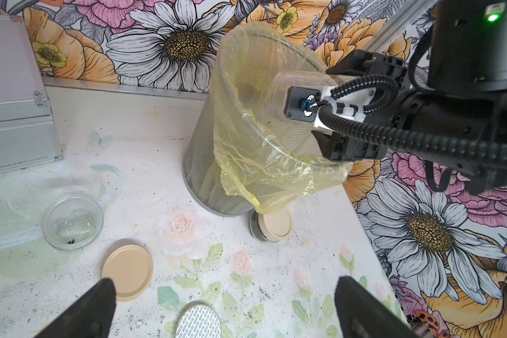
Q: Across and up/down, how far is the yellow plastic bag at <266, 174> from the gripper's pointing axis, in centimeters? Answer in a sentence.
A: To center the yellow plastic bag at <266, 174> on the tool axis, the gripper moves 4.7 centimetres to the right and 5.4 centimetres down.
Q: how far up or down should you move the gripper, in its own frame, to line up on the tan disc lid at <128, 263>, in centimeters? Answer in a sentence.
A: The gripper's vertical error to the tan disc lid at <128, 263>, expressed in its own frame, is 22.7 centimetres down.
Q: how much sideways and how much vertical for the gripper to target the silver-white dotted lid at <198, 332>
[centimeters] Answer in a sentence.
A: The horizontal and vertical correction to target the silver-white dotted lid at <198, 332> is 5.1 centimetres to the left and 32.6 centimetres down.
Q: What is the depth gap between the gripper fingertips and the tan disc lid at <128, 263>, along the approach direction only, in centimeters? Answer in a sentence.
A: The forward offset of the tan disc lid at <128, 263> from the gripper's fingertips along the gripper's pointing direction is 20.9 centimetres.
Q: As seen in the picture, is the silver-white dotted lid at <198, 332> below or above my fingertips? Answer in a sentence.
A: In the picture, the silver-white dotted lid at <198, 332> is below the fingertips.
